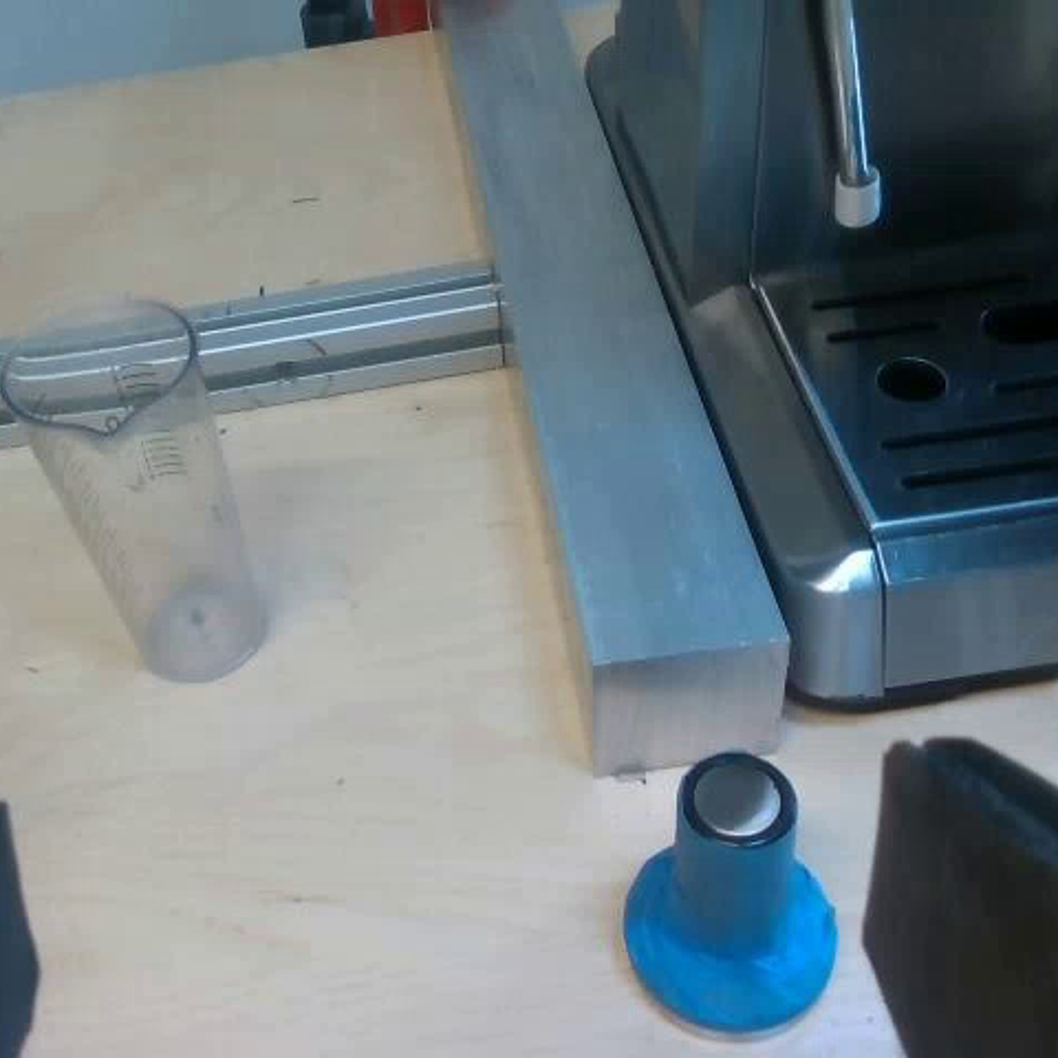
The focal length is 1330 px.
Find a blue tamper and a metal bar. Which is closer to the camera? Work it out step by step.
Blue tamper: pixel (732, 909), depth ≈ 29.6 cm
Metal bar: pixel (622, 444), depth ≈ 38.3 cm
Comparison: 29.6 < 38.3
Closer to the camera: blue tamper
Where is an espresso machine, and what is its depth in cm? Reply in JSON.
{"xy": [933, 444], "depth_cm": 36.5}
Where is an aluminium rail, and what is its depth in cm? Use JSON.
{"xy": [338, 340], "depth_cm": 48.9}
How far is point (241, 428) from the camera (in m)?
0.493
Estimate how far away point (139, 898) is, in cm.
36.3
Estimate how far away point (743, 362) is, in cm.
40.2
